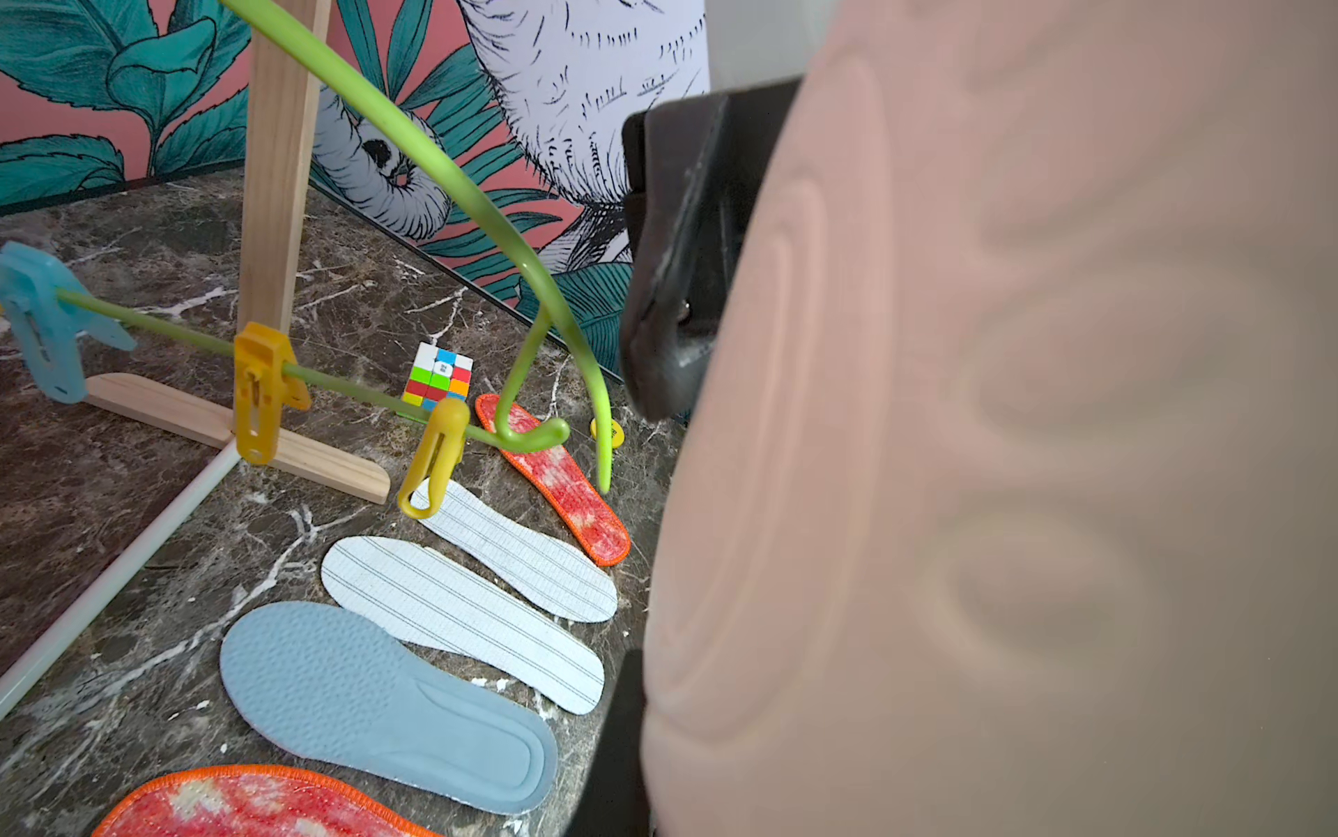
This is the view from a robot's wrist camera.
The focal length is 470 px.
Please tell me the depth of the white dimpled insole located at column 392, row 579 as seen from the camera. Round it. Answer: 39 cm
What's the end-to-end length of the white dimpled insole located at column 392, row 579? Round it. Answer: 25 cm
